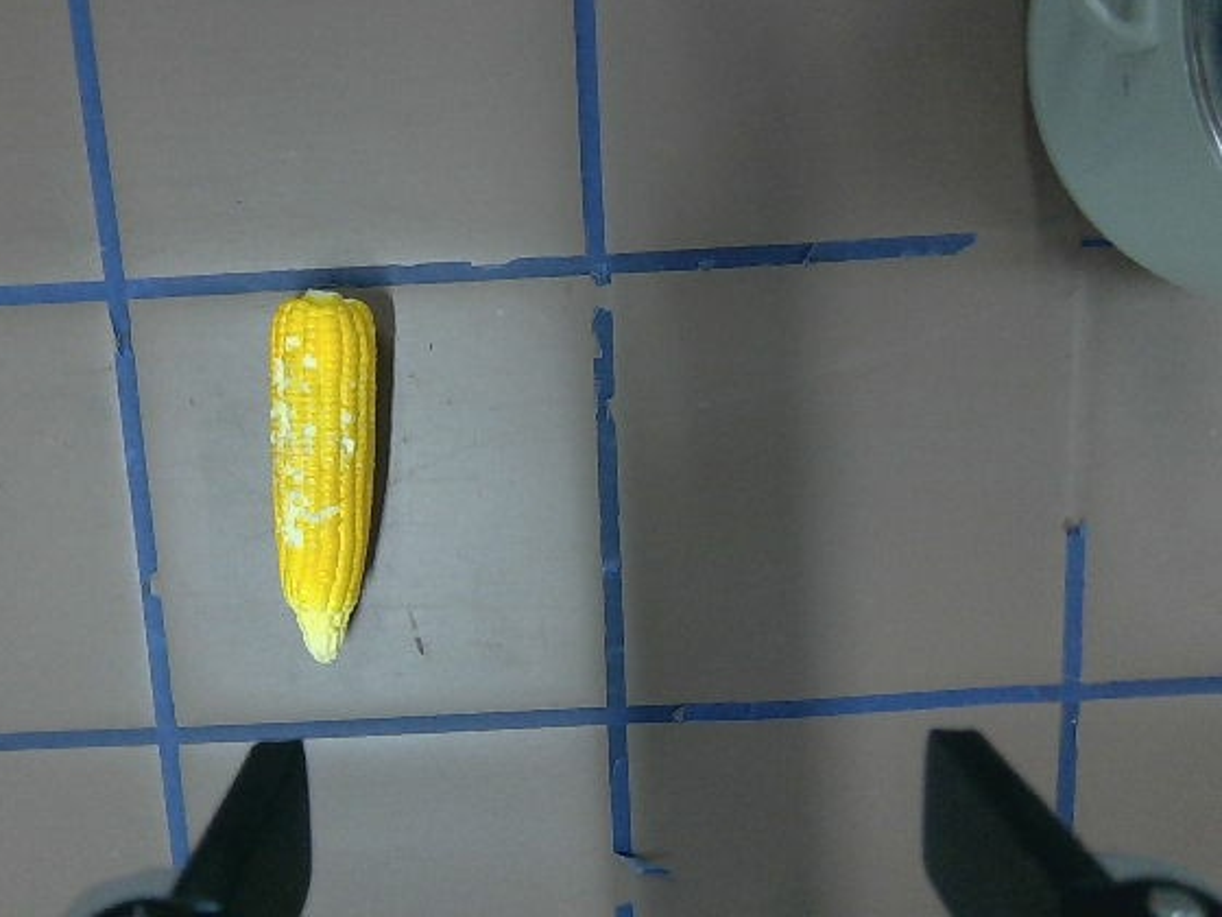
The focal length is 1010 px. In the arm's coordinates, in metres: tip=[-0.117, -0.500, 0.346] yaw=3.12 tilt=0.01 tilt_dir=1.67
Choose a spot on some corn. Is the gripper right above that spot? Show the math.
Corn: pixel (321, 332)
Spot straight below the gripper: (558, 425)
Gap right in the picture ≈ -0.107 m
Gap up in the picture ≈ 0.052 m
Picture right, in the arm's axes = (cos(yaw), sin(yaw)) = (cos(3.12), sin(3.12)) = (-1.000, 0.022)
Picture up, in the arm's axes = (-sin(yaw), cos(yaw)) = (-0.022, -1.000)
Move = gap right × picture right + gap up × picture up = -0.107 × (-1.000, 0.022) + 0.052 × (-0.022, -1.000) = (0.106, -0.054) m
Target = tip + move = (-0.117, -0.500) + (0.106, -0.054) = (-0.011, -0.554) m
Length of the move = √(0.106² + (-0.054)²) = 0.119 m
Lined up (within 0.02 m)? 0.119 ≥ 0.02, so no
